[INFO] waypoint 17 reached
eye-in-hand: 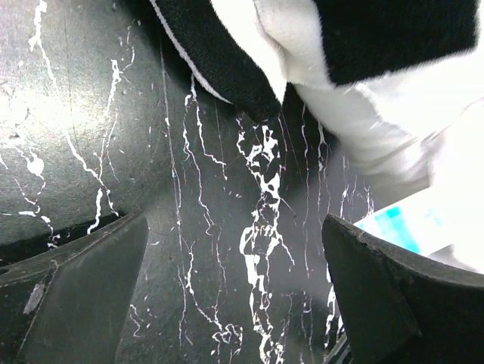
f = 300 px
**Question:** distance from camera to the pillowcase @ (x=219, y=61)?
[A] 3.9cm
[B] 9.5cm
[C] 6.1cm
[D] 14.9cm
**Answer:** D

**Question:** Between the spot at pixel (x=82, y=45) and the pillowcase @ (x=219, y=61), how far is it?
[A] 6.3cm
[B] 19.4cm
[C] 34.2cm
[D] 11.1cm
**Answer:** A

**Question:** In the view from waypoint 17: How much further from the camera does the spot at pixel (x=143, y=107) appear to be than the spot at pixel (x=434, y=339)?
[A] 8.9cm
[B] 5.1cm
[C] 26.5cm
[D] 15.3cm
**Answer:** A

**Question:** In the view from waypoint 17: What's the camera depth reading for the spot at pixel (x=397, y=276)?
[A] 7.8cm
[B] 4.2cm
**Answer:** A

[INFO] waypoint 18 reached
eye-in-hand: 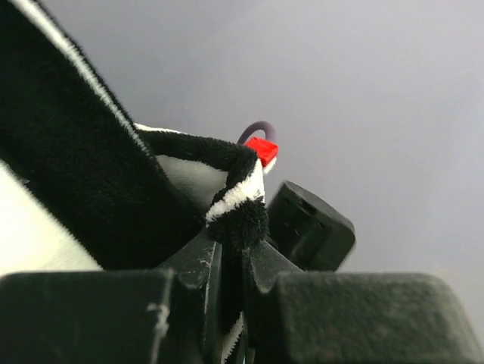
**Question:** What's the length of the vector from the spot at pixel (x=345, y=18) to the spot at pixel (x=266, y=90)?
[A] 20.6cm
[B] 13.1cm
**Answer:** B

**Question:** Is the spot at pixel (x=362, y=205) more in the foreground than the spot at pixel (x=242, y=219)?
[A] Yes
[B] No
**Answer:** B

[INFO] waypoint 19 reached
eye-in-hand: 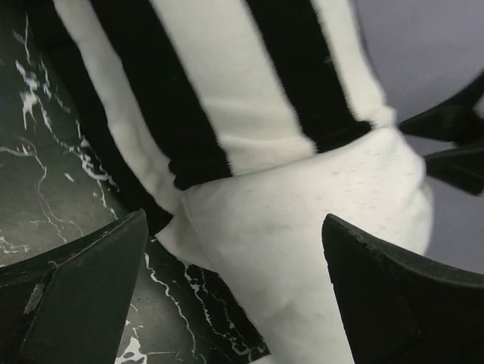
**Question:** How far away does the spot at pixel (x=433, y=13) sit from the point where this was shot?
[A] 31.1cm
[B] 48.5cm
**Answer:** B

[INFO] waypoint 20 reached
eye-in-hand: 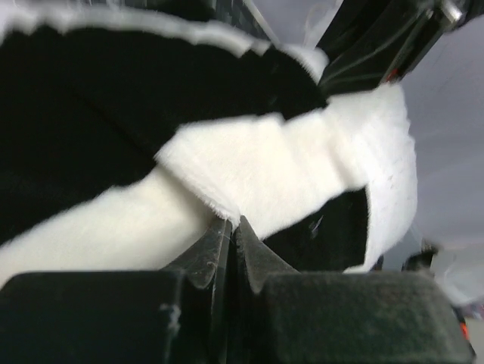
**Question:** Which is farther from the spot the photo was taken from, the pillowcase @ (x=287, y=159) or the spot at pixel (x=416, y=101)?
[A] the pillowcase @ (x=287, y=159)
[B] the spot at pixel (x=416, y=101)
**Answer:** B

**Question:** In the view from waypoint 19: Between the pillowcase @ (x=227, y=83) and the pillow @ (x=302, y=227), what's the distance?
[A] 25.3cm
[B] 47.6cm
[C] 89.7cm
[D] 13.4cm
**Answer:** D

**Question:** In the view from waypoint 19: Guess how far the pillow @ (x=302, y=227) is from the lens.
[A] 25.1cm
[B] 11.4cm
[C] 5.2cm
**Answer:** A

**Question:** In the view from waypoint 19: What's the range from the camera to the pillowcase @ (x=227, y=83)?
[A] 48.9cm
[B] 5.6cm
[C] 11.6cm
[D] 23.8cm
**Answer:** D

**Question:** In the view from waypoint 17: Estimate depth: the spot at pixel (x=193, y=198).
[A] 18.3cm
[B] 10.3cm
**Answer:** A

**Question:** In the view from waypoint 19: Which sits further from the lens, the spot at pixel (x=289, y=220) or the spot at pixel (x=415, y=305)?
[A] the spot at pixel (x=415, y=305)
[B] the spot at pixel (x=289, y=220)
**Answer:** B

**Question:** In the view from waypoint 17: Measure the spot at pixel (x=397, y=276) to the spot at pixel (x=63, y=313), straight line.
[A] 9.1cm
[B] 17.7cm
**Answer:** A

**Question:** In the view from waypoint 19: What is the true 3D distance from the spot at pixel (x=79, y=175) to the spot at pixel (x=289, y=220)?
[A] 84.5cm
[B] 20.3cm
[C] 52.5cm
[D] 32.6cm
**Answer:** B

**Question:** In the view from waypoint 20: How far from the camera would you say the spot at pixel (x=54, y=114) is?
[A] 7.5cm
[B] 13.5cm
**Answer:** B

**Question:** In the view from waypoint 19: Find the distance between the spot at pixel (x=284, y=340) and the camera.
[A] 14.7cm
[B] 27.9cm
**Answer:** B

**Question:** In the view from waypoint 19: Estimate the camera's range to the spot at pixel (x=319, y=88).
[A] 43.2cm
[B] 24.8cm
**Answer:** B

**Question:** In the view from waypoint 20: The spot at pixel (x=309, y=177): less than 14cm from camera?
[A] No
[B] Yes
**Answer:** A

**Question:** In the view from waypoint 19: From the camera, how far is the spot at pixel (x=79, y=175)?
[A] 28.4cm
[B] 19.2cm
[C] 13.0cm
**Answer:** A

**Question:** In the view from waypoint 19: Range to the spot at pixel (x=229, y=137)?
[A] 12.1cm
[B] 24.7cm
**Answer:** B

